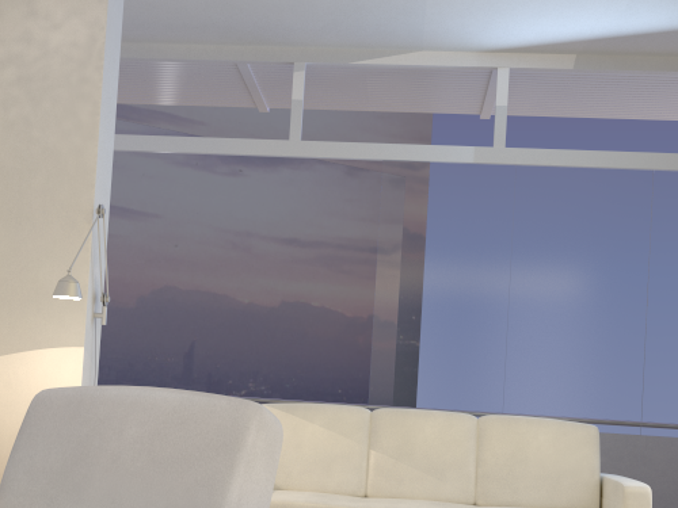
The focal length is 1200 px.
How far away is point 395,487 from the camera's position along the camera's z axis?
20.9 ft

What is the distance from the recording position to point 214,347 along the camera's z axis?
1446 cm

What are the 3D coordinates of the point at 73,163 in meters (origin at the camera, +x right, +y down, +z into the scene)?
(-1.49, -0.51, 6.72)

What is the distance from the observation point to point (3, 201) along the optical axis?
672 centimetres

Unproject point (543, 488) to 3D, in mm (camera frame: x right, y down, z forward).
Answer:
(1068, 1232, 6332)

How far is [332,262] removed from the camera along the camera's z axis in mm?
15616

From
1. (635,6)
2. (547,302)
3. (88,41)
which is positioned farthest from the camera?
(547,302)

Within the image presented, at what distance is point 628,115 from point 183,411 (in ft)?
28.2

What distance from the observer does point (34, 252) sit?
667 cm

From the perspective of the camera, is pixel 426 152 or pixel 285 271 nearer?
pixel 426 152

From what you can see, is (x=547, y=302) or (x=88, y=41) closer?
(x=88, y=41)

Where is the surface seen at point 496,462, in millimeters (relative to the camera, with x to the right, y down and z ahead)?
(837, 1110, 6402)

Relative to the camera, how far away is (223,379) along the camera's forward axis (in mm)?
14499

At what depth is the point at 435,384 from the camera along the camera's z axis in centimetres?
904

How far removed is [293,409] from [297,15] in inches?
128

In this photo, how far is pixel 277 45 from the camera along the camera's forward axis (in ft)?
30.7

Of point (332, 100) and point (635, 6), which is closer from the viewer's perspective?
point (635, 6)

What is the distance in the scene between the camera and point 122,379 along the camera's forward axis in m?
13.7

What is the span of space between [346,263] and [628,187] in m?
6.93

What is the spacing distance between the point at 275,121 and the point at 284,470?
9779 mm

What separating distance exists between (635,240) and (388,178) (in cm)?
188

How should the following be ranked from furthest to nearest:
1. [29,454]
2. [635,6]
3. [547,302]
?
1. [547,302]
2. [635,6]
3. [29,454]

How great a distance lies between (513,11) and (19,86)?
3433mm
